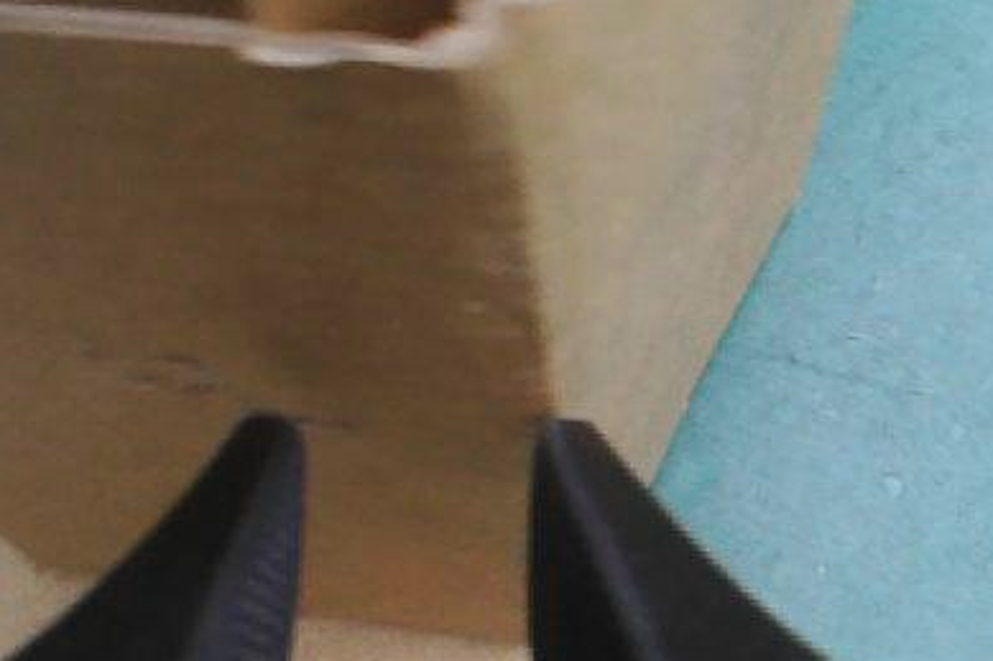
In my own camera frame, to point at the box @ (389, 116) I have to go up.
The camera sees the box @ (389, 116) at a depth of 8.9 centimetres.
Lining my fingers up with the box @ (389, 116) takes a sideways move of 0.2 centimetres left.
